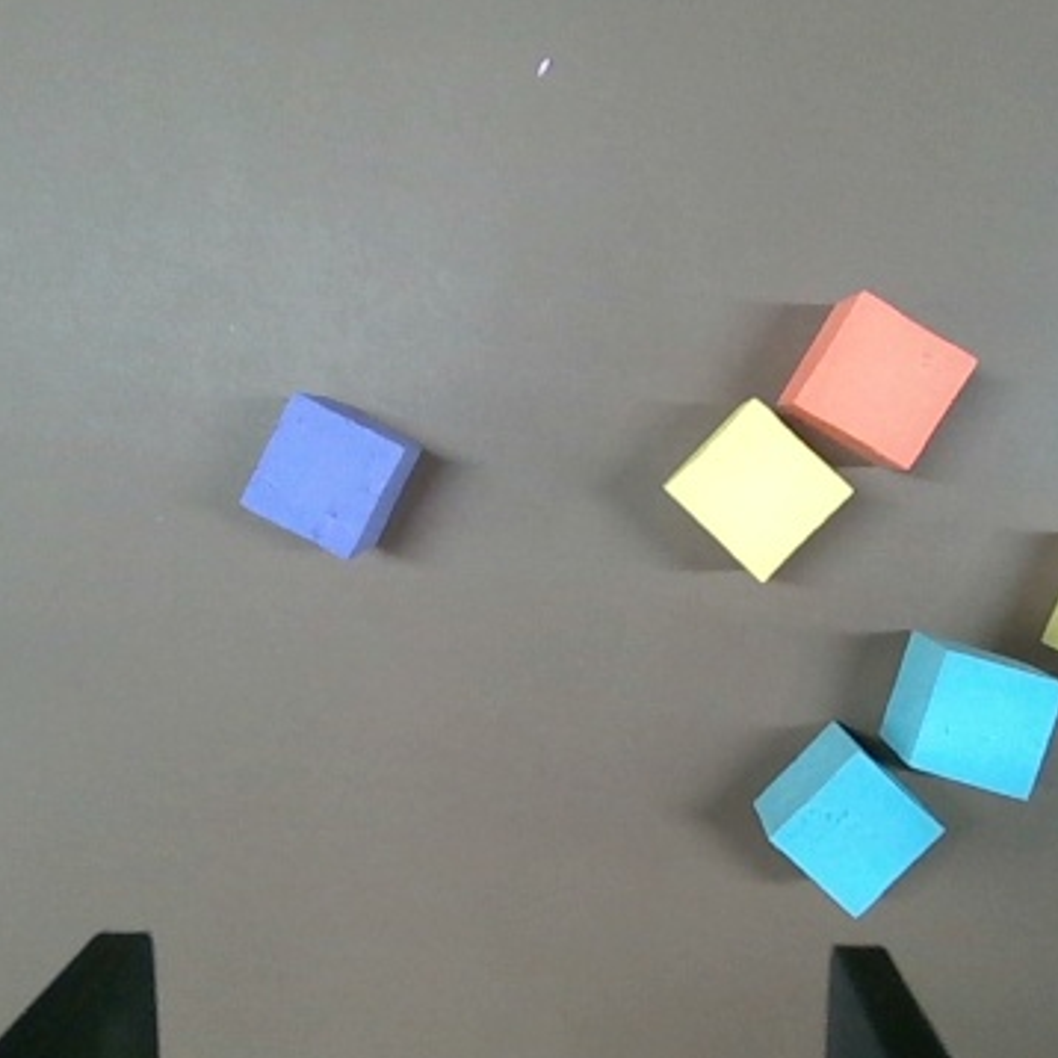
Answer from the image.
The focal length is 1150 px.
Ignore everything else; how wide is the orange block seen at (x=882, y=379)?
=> Approximately 69 mm.
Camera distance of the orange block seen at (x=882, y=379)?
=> Approximately 524 mm.
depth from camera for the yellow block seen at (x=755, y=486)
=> Approximately 532 mm.
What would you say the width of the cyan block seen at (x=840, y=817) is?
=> Approximately 72 mm.
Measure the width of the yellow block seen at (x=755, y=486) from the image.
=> Approximately 65 mm.
